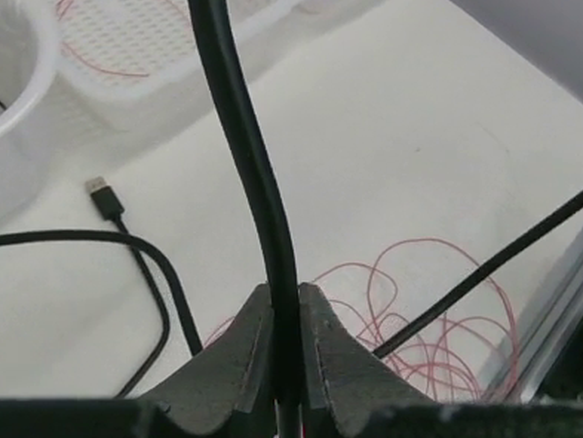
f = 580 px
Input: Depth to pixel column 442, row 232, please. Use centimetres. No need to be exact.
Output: 58 cm or so.
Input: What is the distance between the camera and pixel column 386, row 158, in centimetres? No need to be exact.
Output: Approximately 60 cm.
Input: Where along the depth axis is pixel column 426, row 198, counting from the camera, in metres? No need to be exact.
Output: The depth is 0.59 m.
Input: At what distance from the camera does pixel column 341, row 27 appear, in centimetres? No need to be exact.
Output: Roughly 68 cm.
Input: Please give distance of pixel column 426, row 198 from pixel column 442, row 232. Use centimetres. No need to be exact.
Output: It's about 4 cm.
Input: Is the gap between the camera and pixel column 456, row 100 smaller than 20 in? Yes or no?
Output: no
